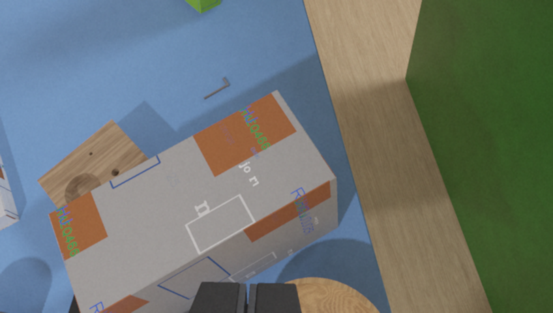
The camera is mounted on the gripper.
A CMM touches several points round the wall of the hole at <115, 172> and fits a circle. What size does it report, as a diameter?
0.9 cm
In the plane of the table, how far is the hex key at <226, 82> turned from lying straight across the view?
31 deg
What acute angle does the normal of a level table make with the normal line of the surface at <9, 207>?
90 deg
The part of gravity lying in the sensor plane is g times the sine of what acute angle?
26 deg
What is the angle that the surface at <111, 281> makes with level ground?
0 deg
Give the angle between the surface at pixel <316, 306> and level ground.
40 deg
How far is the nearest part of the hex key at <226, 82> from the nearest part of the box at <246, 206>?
12.9 cm
